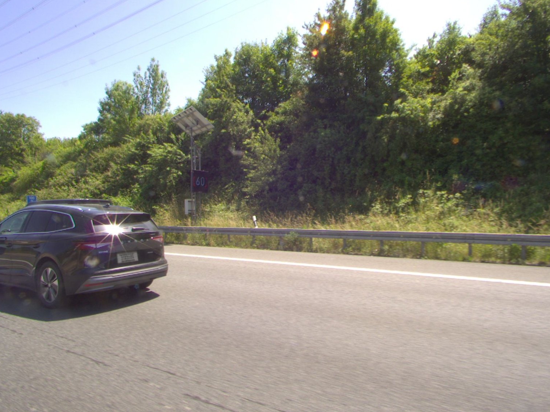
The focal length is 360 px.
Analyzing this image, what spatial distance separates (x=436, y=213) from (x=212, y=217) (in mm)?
11115

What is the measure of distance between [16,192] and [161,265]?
4034 centimetres

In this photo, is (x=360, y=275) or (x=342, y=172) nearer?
(x=360, y=275)

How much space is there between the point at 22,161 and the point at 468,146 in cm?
5018

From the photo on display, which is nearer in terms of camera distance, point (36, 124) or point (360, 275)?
point (360, 275)

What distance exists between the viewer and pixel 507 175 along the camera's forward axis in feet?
49.5

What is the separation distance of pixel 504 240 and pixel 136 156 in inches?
965

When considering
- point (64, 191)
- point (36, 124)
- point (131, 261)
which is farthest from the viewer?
point (36, 124)

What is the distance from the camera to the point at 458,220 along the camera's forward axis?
13833 millimetres

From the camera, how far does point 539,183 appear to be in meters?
14.3

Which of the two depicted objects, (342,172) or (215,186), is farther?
(215,186)

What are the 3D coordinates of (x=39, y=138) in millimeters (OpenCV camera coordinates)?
(-31336, -8639, 46861)

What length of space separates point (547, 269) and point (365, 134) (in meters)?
11.6

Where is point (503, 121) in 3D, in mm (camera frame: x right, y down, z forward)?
(10020, -3568, 15728)

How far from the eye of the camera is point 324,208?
17712mm

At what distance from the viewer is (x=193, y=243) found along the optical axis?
16.3 m

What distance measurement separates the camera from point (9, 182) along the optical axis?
39.7 metres

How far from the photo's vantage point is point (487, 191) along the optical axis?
1452 cm

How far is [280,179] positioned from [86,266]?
1415 cm

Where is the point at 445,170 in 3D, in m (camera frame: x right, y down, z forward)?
(7.99, -1.60, 16.77)

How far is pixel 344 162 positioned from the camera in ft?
61.7

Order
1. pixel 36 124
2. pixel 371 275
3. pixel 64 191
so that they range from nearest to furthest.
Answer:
1. pixel 371 275
2. pixel 64 191
3. pixel 36 124

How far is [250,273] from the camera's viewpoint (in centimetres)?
863
